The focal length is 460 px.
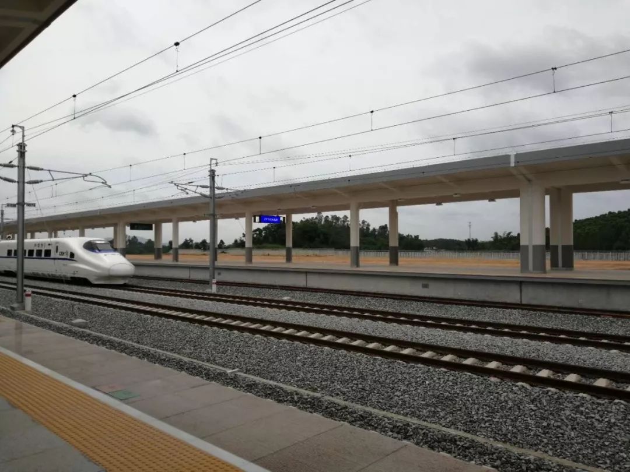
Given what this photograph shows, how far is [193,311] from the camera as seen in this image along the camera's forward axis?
43.3ft

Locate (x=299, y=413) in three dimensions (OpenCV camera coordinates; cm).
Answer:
(-17, 198, 516)

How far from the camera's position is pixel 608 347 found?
8.88 meters

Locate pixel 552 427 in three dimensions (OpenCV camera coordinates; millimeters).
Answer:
(2513, 2026, 4891)

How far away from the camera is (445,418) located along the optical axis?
5207 millimetres

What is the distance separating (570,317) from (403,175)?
12.0 meters

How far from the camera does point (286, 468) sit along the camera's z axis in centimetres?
383

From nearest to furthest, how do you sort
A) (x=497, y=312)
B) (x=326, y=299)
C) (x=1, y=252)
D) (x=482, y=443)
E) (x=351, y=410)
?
1. (x=482, y=443)
2. (x=351, y=410)
3. (x=497, y=312)
4. (x=326, y=299)
5. (x=1, y=252)

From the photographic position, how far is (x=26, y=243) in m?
26.6

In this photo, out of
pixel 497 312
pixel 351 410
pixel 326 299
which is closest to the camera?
pixel 351 410

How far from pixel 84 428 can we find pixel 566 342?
8.78 metres

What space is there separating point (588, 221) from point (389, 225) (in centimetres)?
3862

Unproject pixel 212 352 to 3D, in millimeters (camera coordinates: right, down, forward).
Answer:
(-1898, 2158, 8578)

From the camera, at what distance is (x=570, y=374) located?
671 centimetres

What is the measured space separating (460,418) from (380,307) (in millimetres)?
10156

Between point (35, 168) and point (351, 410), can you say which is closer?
point (351, 410)

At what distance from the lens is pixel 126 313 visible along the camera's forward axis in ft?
44.1

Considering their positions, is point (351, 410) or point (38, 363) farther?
point (38, 363)

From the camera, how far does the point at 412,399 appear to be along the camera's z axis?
5.86 m

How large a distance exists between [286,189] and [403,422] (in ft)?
79.1

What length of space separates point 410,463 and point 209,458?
5.55 ft

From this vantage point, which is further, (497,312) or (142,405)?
(497,312)

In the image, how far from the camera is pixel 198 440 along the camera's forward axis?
426 cm
